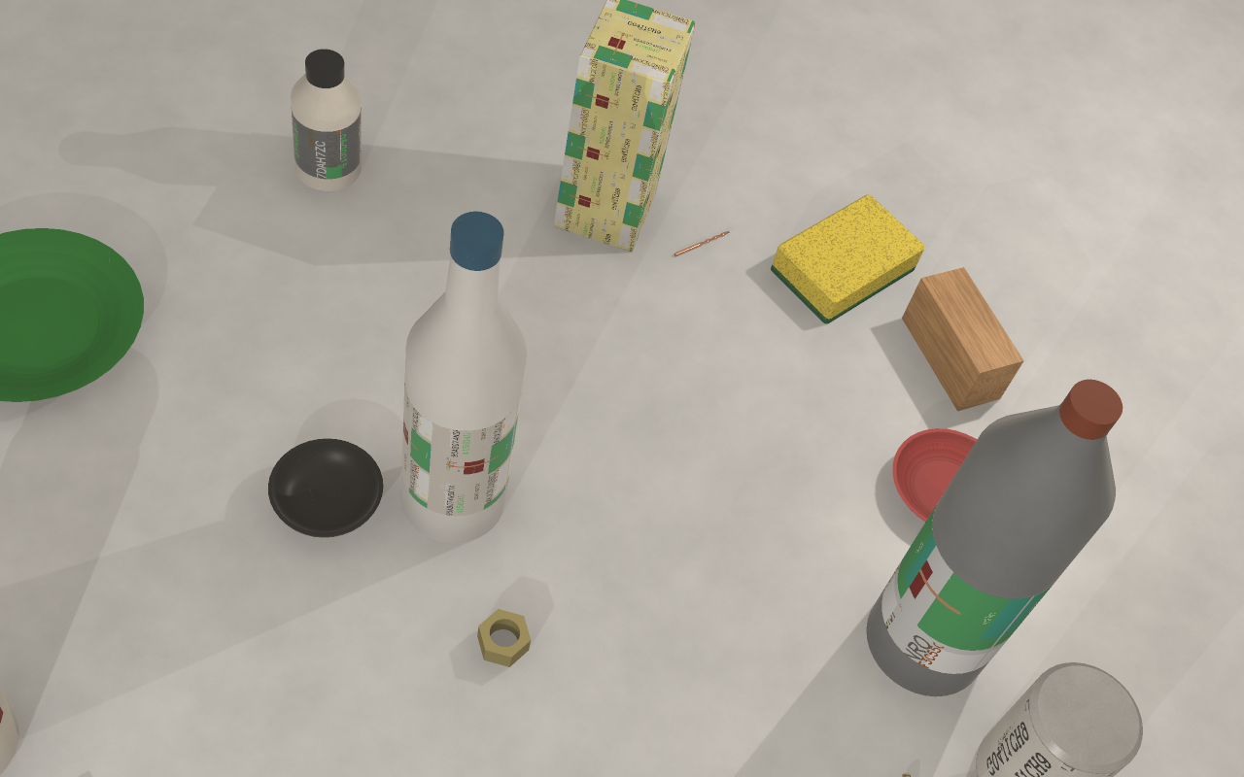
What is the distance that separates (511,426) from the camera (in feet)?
3.216

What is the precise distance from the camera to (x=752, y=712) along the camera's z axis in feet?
3.375

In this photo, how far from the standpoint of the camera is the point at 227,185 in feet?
4.027

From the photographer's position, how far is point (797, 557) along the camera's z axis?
3.619 ft

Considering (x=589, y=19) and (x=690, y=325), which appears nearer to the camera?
(x=690, y=325)

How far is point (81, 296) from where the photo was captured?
114.1 cm

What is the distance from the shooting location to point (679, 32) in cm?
112.1

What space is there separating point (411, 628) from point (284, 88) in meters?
0.525

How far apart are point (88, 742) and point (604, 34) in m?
0.609

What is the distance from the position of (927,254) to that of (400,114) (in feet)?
1.554

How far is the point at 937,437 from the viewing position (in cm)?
116.6

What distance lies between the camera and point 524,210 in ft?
4.122

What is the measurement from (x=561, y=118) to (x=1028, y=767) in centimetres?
68.3

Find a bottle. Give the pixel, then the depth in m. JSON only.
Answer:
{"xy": [462, 393], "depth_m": 0.916}

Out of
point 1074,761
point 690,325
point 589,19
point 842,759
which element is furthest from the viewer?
point 589,19

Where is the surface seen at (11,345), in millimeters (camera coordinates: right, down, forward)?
(-454, -32, 1108)

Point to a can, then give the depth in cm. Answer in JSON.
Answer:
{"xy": [1064, 727], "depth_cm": 93.3}

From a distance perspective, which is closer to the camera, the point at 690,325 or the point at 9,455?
the point at 9,455

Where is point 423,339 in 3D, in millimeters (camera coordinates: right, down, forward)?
(-122, -30, 914)
